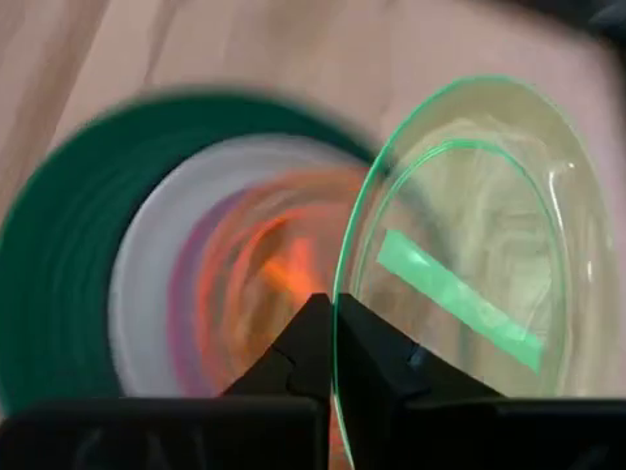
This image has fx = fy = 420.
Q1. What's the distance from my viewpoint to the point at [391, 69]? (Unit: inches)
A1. 15.6

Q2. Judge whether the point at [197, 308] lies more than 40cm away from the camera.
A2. no

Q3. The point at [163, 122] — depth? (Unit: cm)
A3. 23.8

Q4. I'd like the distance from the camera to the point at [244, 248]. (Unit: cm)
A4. 22.9

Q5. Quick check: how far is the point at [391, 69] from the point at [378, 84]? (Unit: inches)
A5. 1.0

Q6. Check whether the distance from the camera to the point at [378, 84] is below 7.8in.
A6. no

